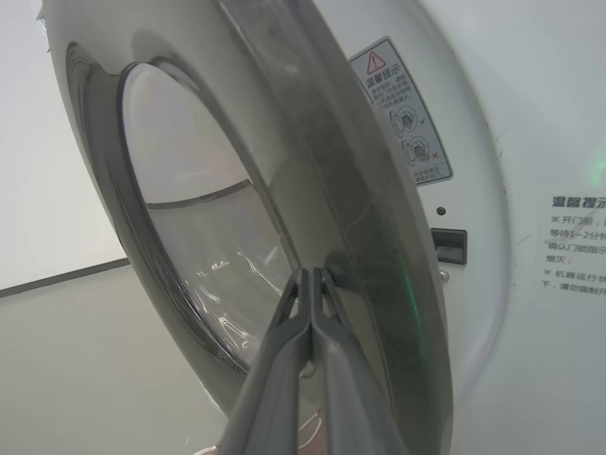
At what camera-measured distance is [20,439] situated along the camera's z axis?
0.64 m

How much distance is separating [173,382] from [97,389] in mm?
195

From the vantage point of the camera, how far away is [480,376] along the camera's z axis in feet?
0.64

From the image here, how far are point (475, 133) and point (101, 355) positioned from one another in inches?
40.03

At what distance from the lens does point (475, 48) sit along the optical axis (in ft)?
0.41

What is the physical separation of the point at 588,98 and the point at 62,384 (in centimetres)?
107.7

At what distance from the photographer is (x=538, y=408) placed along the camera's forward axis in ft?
0.56

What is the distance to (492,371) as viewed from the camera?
0.613ft

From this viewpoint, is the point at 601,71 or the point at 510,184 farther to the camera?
the point at 510,184

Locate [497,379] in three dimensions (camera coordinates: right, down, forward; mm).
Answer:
(116, 91, 185)

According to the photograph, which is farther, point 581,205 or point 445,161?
point 445,161

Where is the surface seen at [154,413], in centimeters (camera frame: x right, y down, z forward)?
(-32.6, 40.9, 66.9)

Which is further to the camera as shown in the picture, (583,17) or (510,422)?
(510,422)

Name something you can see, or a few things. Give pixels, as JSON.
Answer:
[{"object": "door", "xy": [339, 189]}]

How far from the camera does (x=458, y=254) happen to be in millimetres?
177

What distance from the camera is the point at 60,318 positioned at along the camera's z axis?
100.9 cm

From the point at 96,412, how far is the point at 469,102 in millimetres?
908

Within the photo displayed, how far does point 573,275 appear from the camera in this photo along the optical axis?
5.26 inches
